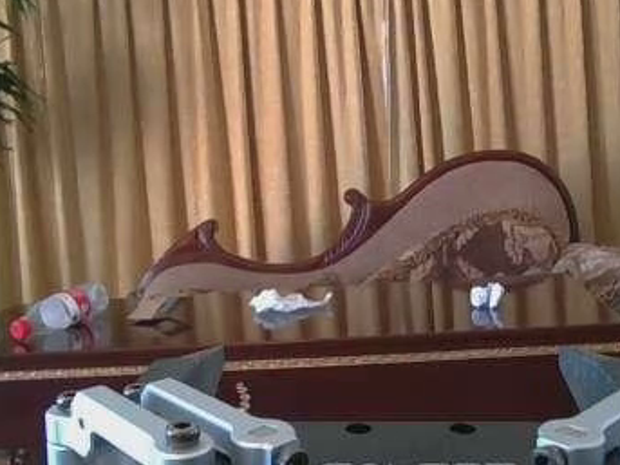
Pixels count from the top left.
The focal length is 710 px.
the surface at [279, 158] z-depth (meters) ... 3.23
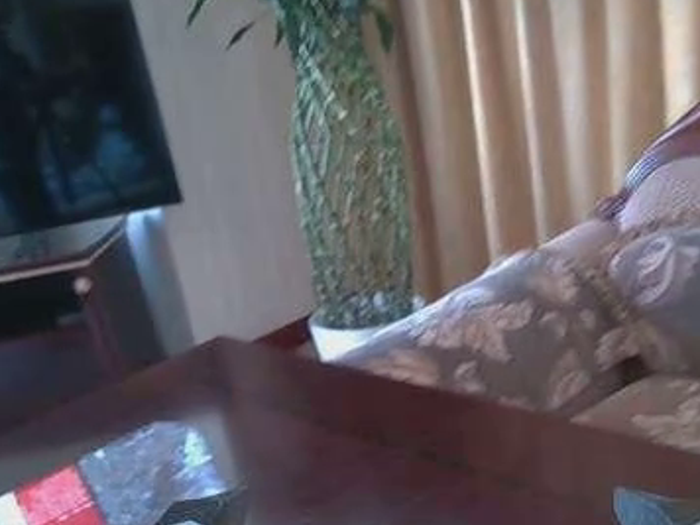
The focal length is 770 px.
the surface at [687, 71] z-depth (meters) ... 2.05
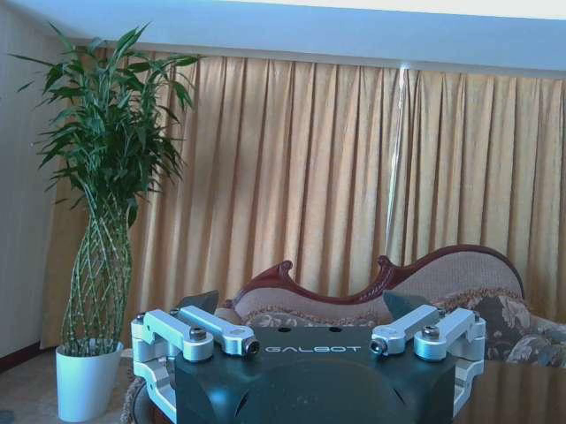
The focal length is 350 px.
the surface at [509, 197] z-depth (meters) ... 2.57
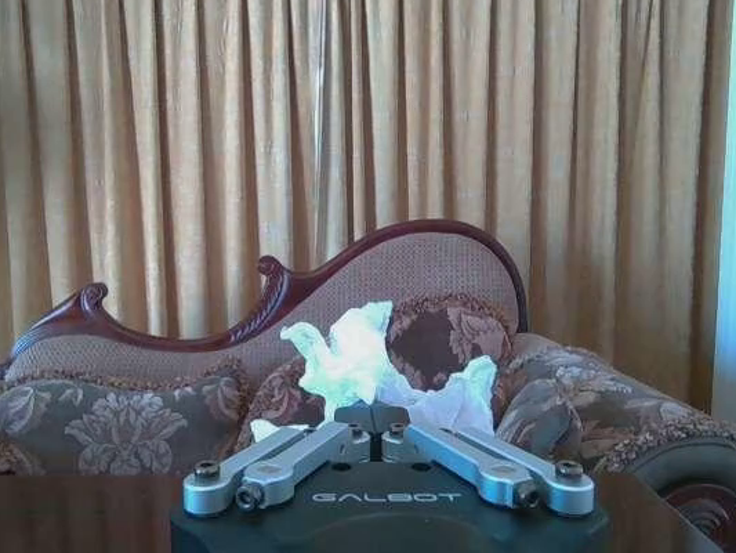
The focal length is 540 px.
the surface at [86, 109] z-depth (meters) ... 2.15
